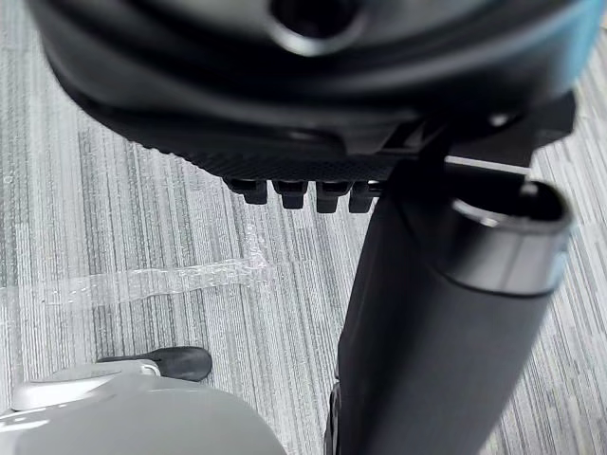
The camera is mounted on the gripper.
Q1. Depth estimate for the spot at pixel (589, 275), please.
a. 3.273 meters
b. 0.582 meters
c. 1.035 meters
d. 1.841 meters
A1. c

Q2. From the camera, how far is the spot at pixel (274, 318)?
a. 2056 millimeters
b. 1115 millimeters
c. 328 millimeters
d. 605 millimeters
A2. d

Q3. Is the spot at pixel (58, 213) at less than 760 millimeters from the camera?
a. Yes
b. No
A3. a

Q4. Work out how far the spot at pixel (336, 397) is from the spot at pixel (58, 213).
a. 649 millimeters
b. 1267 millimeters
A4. a

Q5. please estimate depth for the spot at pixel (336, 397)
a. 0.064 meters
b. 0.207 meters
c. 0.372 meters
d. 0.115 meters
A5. a

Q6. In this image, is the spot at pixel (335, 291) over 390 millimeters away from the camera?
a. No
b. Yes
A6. b

